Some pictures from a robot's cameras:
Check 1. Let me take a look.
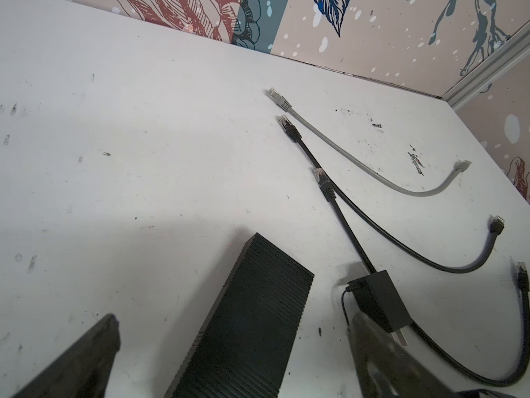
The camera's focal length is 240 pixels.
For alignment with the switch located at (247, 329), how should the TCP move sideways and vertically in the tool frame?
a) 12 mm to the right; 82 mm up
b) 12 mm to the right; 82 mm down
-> b
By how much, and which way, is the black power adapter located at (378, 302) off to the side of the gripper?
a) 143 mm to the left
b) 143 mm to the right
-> b
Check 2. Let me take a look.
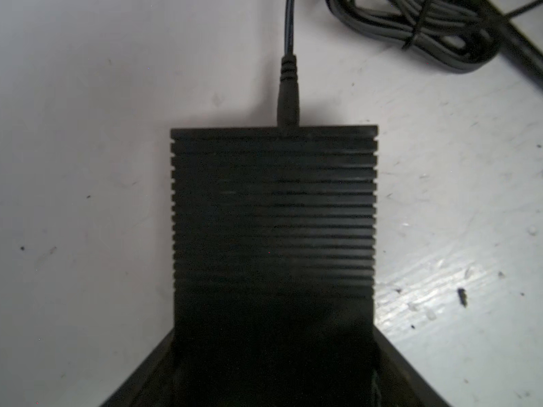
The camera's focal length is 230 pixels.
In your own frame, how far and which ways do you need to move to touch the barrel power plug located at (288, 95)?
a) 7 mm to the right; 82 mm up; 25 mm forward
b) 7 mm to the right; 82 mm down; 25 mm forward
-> a
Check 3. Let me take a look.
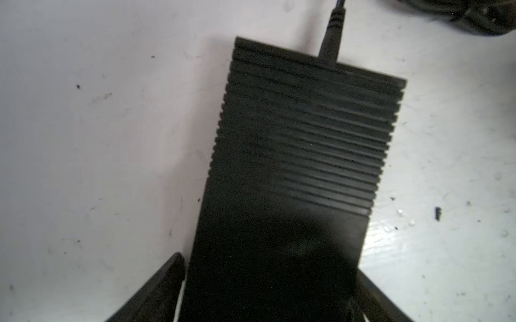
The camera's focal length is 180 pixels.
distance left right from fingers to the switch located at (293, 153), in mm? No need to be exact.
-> 14 mm to the right
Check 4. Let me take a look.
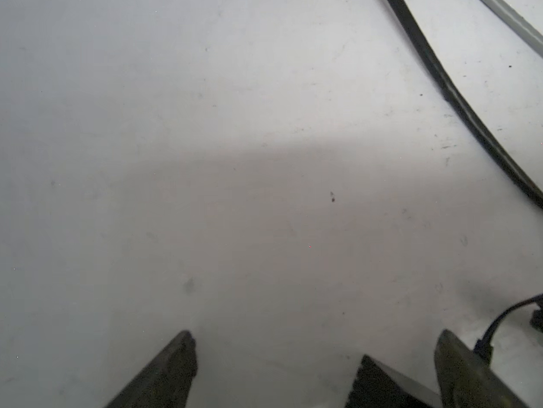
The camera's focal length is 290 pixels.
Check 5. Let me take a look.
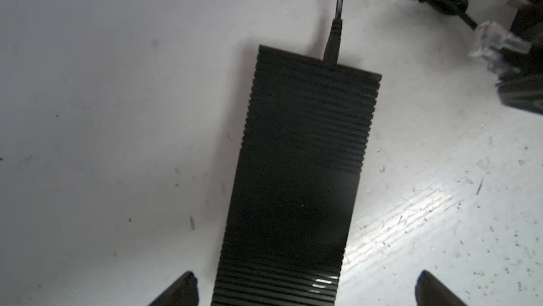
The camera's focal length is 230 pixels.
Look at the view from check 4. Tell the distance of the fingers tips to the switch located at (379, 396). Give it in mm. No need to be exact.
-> 30 mm
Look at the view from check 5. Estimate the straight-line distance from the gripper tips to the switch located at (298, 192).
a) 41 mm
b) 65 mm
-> a
